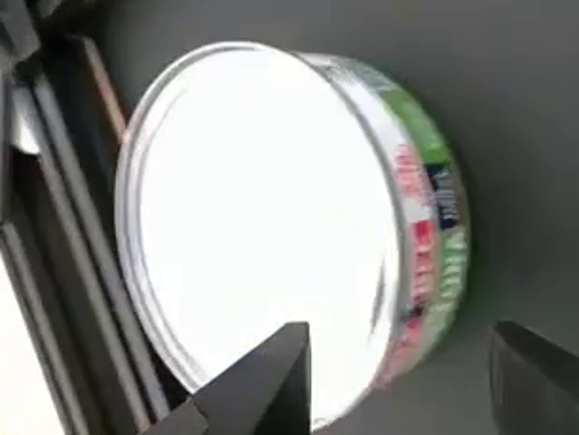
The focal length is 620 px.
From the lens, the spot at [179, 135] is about 147 millimeters away.
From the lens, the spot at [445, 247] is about 122 millimeters away.
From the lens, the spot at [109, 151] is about 202 millimeters away.
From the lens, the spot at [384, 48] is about 136 millimeters away.
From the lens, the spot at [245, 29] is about 162 millimeters away.
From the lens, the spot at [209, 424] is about 69 millimeters away.
